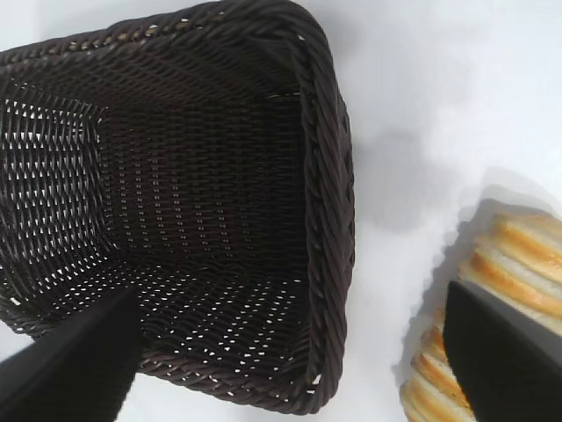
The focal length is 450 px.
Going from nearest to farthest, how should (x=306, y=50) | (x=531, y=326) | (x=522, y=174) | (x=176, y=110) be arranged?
1. (x=531, y=326)
2. (x=306, y=50)
3. (x=522, y=174)
4. (x=176, y=110)

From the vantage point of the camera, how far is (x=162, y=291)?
0.34 meters

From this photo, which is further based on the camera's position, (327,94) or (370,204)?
(370,204)

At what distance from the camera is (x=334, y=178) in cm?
20.4

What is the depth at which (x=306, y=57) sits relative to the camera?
203 mm

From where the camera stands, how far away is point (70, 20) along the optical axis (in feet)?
1.44

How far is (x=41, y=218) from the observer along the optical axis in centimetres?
36.2

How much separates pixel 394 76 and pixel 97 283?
0.28 m

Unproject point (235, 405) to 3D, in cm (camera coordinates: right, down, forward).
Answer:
(-4.0, 17.0, 37.8)

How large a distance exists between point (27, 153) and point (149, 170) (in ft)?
0.30

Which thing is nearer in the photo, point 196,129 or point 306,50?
point 306,50

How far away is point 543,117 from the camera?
268 millimetres

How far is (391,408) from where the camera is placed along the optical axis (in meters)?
0.32

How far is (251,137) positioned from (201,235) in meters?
0.09

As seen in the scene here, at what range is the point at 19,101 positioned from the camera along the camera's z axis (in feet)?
1.11

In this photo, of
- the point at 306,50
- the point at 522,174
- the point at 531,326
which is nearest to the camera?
the point at 531,326

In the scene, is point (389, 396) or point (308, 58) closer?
point (308, 58)

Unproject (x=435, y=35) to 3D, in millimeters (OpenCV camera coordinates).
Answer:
(98, -107, 293)

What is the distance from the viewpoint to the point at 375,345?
0.32 meters

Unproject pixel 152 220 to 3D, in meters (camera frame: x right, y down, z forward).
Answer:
(-0.113, 0.016, 0.388)

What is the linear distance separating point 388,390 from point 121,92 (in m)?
0.29

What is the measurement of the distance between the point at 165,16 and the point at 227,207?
0.16 meters

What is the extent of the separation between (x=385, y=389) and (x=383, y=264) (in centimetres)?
8.9
